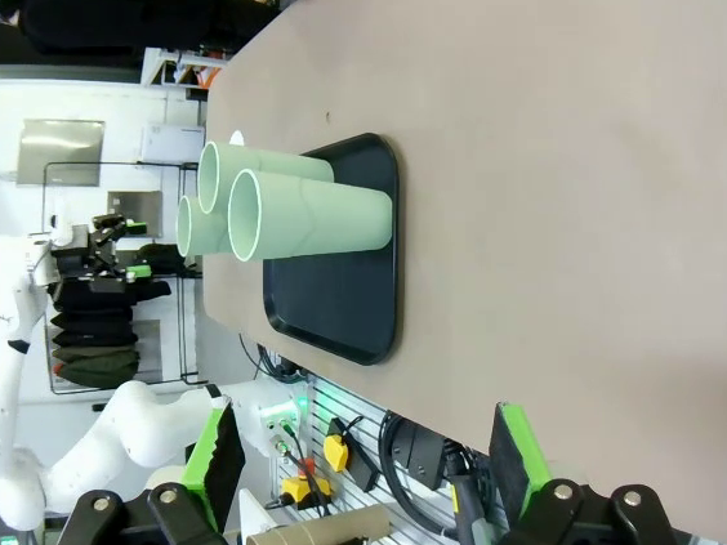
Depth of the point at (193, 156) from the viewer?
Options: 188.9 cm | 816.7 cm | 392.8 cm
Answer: 392.8 cm
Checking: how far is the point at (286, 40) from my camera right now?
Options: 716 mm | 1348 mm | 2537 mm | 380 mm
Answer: 716 mm
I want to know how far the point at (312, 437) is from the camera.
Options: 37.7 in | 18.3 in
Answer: 37.7 in
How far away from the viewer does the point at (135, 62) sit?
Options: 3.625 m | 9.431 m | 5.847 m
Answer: 3.625 m
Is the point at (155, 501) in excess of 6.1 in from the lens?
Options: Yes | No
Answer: No
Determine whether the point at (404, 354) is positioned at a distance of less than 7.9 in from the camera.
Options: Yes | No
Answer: No
